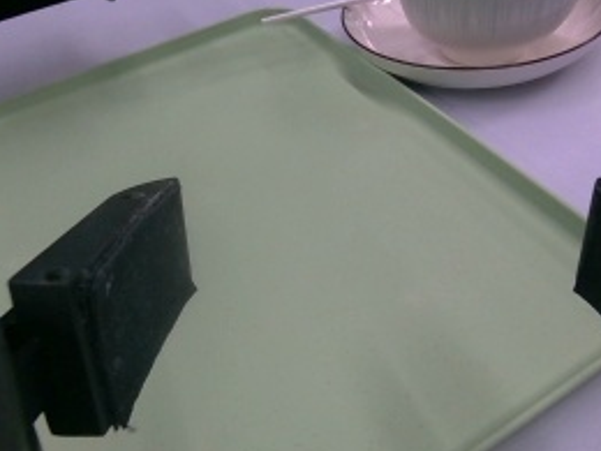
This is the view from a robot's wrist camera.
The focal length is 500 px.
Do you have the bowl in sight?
Yes

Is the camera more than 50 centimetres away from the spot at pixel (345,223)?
No

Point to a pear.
No pear in view

